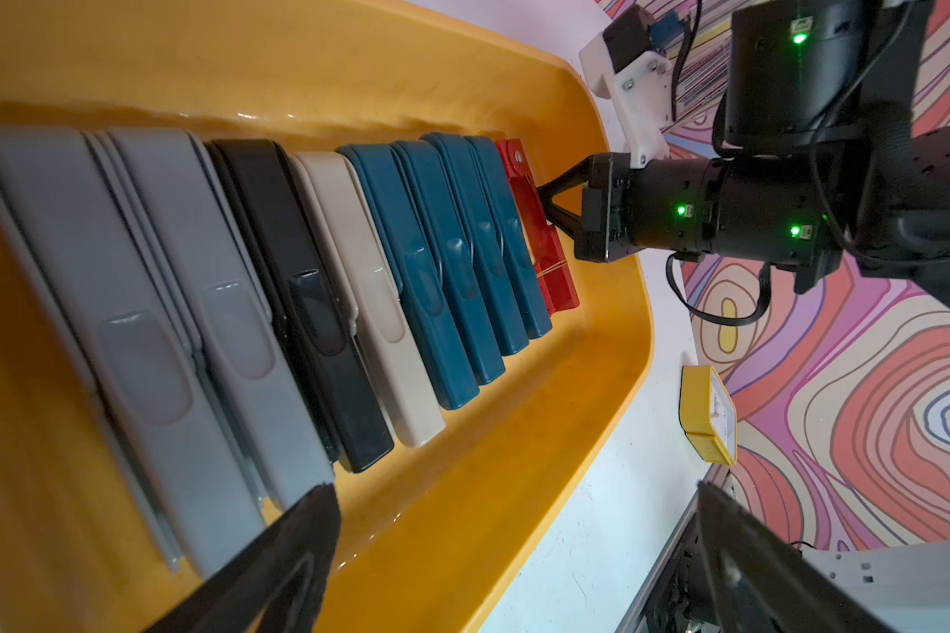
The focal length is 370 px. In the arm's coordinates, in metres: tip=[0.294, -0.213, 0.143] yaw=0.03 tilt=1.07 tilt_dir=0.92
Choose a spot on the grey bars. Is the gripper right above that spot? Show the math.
Grey bars: pixel (154, 315)
Where the gripper would land: (343, 470)
Offset right in the picture ≈ -0.069 m
Offset up in the picture ≈ 0.050 m
Picture right, in the arm's axes = (cos(yaw), sin(yaw)) = (cos(0.03), sin(0.03)) = (1.000, 0.030)
Picture up, in the arm's axes = (-sin(yaw), cos(yaw)) = (-0.030, 1.000)
Move = offset right * picture right + offset up * picture up = -0.069 * (1.000, 0.030) + 0.050 * (-0.030, 1.000) = (-0.071, 0.048) m
Target = tip + move = (0.294, -0.213) + (-0.071, 0.048) = (0.223, -0.165) m
Length of the move = sqrt((-0.071)^2 + 0.048^2) = 0.086 m
Lined up (within 0.02 m)? 0.086 >= 0.02, so no
